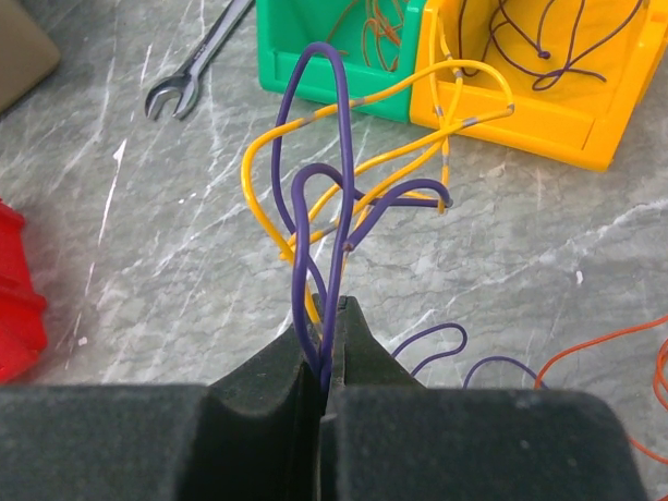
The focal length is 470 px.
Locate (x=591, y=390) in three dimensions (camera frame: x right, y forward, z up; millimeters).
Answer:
(131, 235, -71)

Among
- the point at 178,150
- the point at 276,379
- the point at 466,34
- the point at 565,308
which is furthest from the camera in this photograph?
the point at 178,150

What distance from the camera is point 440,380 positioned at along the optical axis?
258 mm

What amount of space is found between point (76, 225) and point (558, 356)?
1.197 feet

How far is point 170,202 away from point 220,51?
0.500 feet

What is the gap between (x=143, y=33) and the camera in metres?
0.47

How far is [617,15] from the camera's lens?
0.31 metres

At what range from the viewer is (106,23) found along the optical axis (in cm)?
49.5

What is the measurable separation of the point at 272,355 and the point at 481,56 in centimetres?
30.6

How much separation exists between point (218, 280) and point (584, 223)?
0.23 meters

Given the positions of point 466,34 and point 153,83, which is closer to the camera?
point 466,34

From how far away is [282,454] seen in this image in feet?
0.17

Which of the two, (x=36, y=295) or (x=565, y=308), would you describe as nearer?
(x=565, y=308)

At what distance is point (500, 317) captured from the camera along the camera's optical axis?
0.860 feet

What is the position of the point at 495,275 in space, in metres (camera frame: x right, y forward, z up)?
(0.094, 0.272, -0.014)

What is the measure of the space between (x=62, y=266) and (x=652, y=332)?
403 mm

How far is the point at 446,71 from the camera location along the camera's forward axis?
0.29 meters

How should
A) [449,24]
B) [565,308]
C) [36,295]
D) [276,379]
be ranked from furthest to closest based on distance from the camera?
[36,295]
[449,24]
[565,308]
[276,379]

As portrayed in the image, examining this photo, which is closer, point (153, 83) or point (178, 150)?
point (178, 150)

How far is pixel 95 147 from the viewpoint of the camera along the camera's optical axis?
0.42 meters

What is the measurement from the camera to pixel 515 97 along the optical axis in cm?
26.2

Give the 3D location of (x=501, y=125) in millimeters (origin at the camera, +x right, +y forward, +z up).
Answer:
(98, 270, 73)

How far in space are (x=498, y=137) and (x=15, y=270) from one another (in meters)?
0.36
